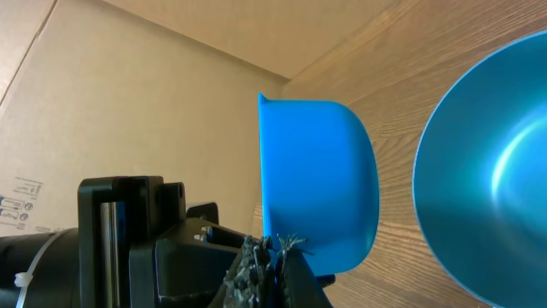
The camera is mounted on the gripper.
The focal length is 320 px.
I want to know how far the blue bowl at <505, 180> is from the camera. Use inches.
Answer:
10.1 inches
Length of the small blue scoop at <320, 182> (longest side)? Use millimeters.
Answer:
74 millimeters
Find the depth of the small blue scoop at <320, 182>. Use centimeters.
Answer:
12.5 centimeters
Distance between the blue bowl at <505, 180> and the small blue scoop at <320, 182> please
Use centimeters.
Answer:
21.3 centimeters
